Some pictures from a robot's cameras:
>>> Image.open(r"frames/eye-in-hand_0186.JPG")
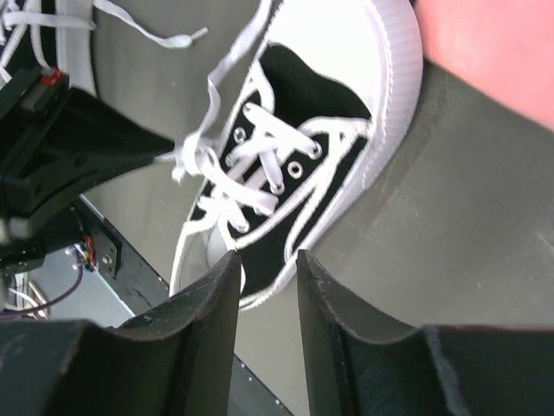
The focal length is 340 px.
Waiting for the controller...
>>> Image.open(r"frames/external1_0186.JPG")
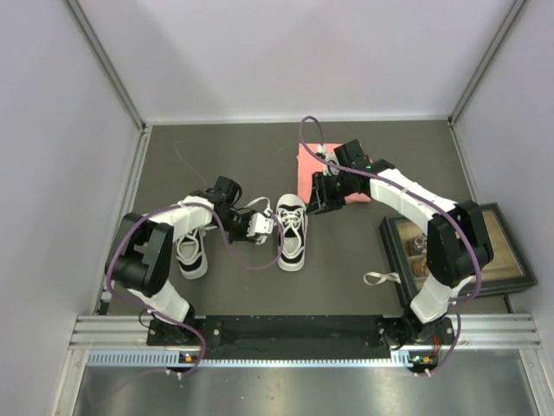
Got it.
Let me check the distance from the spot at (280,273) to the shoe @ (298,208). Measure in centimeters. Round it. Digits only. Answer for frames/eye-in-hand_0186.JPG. 6
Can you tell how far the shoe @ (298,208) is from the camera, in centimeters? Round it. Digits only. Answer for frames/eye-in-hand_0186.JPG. 20
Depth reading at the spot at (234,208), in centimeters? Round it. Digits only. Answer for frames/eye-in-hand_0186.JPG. 19
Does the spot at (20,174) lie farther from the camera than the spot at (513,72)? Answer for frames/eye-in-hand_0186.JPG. Yes
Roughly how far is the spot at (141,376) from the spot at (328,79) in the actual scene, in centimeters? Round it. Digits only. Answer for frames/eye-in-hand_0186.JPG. 17
